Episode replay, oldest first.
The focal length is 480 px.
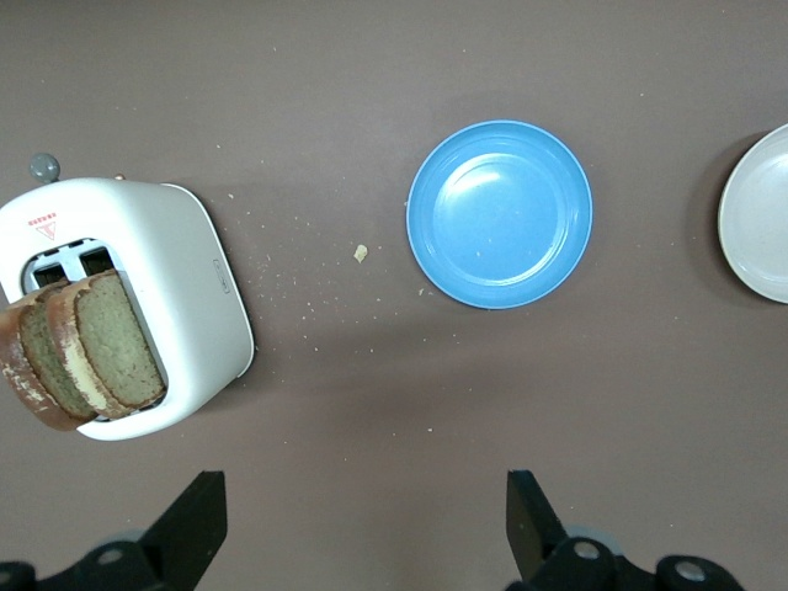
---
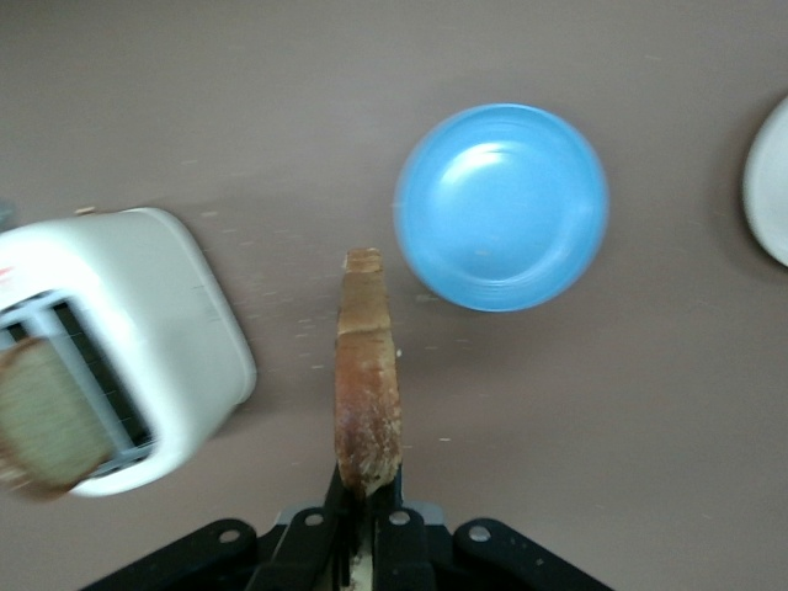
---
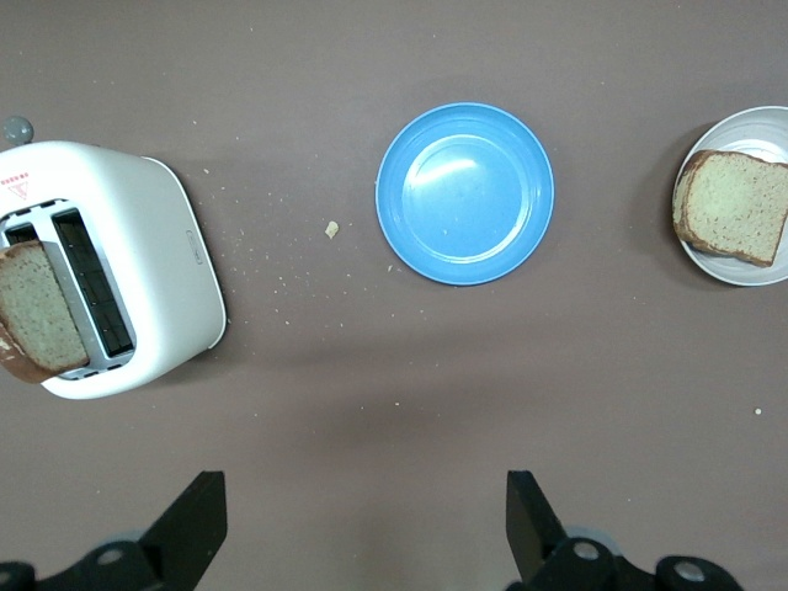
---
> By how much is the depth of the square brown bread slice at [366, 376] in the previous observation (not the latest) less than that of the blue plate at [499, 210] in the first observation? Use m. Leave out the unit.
0.387
